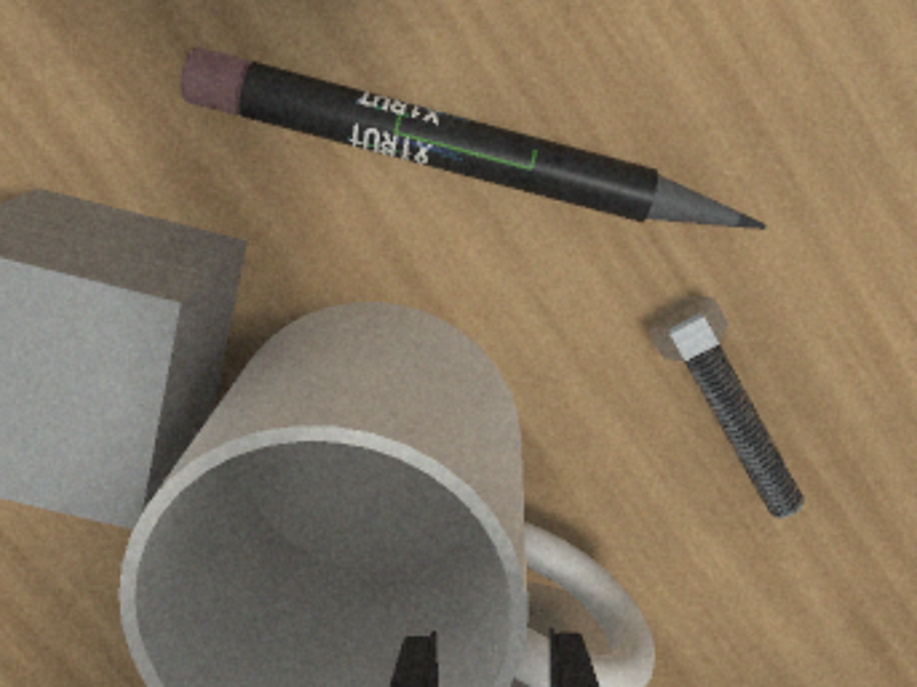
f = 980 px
In gripper-forward terms, how far away is the bolt at (725,396) from the tips?
1. 171 mm 2. 83 mm 3. 40 mm 4. 351 mm
2. 83 mm
What's the hand-relative offset to the block at (62,354)?
1. 86 mm right, 35 mm down and 47 mm forward 2. 86 mm left, 35 mm down and 47 mm forward 3. 86 mm left, 35 mm up and 47 mm forward 4. 86 mm right, 35 mm up and 47 mm forward
3. 86 mm left, 35 mm up and 47 mm forward
Tell me whether the jaws would still fall short of the mug at (354,543) once pushed 200 mm along their axis.
1. No 2. Yes
1. No
Is the mug at (354,543) to the gripper's left or to its right?
1. right 2. left
2. left
